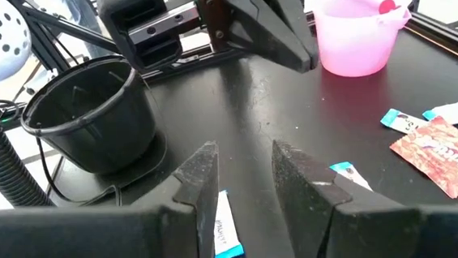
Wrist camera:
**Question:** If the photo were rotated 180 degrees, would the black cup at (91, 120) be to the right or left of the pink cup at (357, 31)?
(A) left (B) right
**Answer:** (B) right

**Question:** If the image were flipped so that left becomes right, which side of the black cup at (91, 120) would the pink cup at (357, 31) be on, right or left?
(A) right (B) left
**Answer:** (B) left

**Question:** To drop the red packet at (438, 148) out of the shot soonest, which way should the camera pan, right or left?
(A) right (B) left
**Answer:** (B) left

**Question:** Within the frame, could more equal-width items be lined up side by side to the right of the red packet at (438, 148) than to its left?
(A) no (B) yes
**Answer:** (A) no

